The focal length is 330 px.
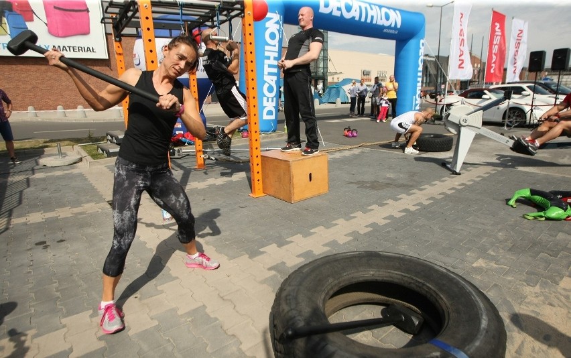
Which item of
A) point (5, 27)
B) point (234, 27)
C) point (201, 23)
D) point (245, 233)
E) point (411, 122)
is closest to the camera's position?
point (245, 233)

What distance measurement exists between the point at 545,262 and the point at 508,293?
31.4 inches

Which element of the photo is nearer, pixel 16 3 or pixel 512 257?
pixel 512 257

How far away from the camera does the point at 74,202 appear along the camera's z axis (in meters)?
5.17

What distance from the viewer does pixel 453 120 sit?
6.12 meters

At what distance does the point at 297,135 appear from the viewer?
5434 millimetres

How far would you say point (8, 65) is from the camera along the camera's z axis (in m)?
23.2

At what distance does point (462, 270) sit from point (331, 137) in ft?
28.8

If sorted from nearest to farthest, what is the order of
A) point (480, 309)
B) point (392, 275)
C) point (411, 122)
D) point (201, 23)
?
point (480, 309) → point (392, 275) → point (201, 23) → point (411, 122)

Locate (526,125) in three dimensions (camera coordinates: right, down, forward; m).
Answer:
(9.22, -2.04, 12.66)

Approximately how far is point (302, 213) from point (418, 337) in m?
2.37

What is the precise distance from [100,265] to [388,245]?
2904mm

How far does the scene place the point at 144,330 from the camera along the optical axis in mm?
2307

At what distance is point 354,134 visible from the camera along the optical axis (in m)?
11.1

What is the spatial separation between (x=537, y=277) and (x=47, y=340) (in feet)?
12.5

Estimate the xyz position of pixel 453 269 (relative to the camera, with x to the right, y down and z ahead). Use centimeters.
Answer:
(149, 80, 293)

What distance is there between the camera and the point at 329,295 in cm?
231

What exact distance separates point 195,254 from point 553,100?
565 inches

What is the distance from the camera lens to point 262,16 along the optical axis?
207 inches

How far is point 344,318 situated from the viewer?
95.8 inches

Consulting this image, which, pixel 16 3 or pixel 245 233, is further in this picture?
pixel 16 3

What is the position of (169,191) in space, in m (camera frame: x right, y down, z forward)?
(-0.93, 0.10, 2.66)
